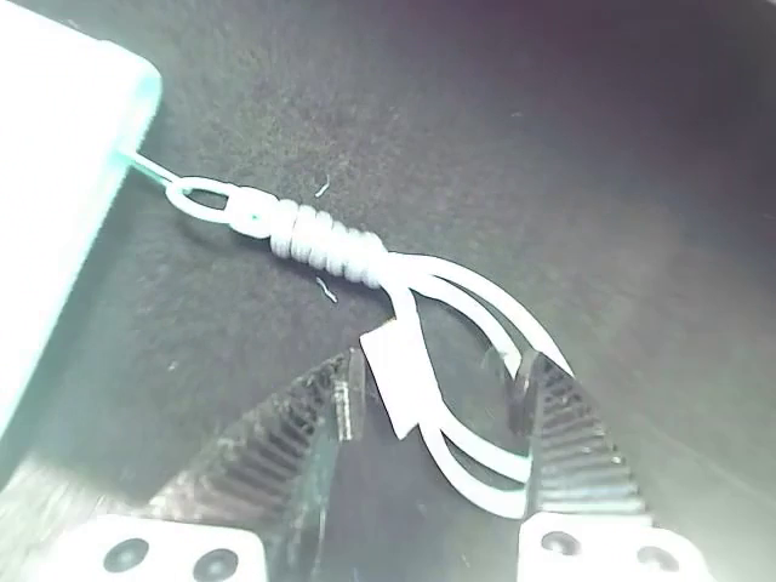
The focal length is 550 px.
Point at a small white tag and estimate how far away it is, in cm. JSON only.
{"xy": [405, 397], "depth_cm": 18.1}
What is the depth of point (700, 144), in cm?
21.4
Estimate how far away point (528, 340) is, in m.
0.191
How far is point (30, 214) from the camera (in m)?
0.154
